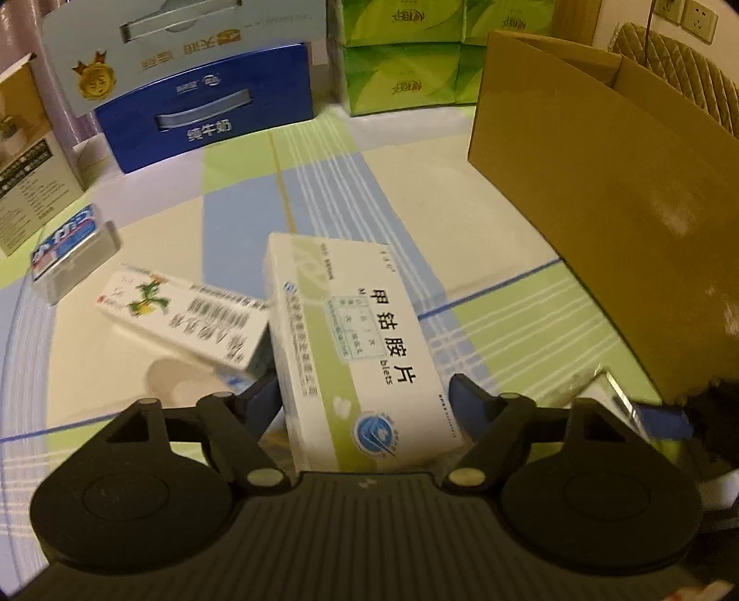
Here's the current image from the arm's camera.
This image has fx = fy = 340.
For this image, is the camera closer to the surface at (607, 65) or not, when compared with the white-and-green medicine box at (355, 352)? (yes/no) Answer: No
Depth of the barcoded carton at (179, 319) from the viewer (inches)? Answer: 6.7
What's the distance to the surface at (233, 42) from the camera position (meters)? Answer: 0.242
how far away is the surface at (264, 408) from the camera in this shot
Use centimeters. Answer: 12.0
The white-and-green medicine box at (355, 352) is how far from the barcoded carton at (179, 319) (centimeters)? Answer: 10.1
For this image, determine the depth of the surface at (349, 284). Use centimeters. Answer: 16.5
